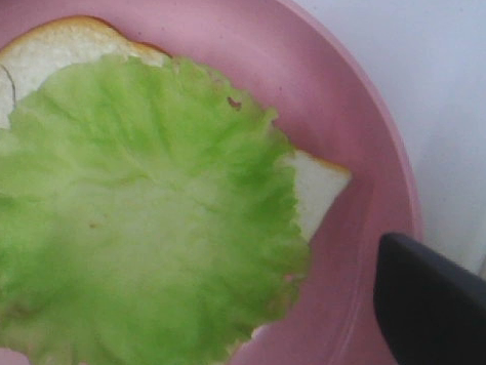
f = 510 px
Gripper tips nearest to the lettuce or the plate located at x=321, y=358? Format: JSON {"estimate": "lettuce"}
